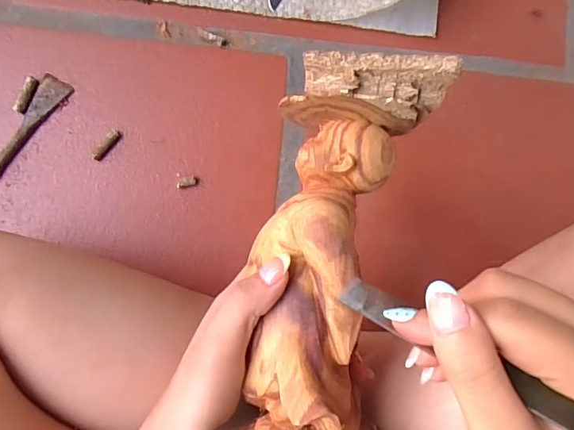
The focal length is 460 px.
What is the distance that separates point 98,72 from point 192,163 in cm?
11.9

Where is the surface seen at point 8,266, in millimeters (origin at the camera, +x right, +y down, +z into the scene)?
(-161, 30, 271)

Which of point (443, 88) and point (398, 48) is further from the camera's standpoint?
point (398, 48)

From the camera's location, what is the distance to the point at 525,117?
40.3 cm

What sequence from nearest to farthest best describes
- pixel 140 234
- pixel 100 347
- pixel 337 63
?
pixel 337 63, pixel 100 347, pixel 140 234

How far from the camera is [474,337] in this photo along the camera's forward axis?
157 mm

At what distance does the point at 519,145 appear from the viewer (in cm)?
40.0

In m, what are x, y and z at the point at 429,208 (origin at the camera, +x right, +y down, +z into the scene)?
(0.121, -0.006, 0.386)

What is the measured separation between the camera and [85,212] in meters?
0.394

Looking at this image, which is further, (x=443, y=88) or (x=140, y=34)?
(x=140, y=34)

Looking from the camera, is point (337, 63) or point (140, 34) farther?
point (140, 34)

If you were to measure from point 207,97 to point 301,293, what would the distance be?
0.244 m

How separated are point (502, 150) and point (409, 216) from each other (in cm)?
10.5

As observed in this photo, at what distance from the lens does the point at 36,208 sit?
396mm

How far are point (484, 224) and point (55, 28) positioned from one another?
1.378 ft

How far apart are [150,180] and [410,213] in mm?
225

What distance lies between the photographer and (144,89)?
41.0 cm

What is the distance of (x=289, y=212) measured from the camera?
0.766 feet

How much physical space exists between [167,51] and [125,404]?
0.968ft

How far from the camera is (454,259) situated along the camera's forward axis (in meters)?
0.385

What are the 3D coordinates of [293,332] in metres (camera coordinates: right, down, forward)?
(0.003, 0.056, 0.219)

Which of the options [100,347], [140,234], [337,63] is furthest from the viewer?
[140,234]

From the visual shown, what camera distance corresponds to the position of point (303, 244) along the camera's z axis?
224 millimetres
